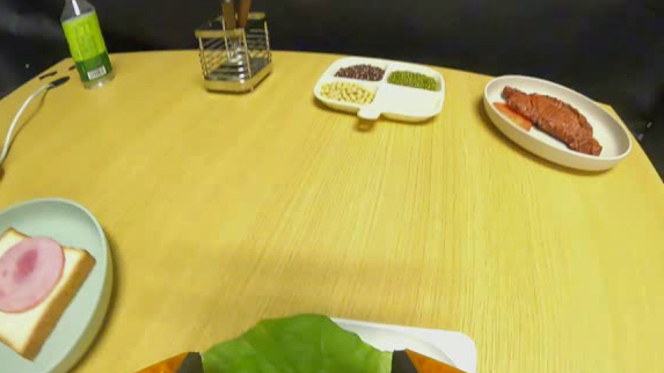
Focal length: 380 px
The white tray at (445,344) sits 20.6 cm from the camera.
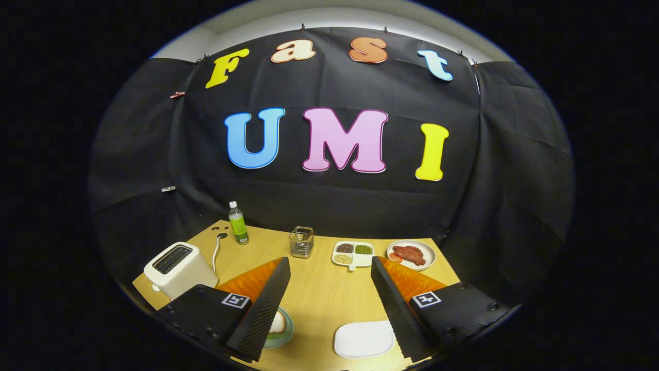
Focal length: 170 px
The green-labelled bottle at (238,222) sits 60.4 cm from the camera.
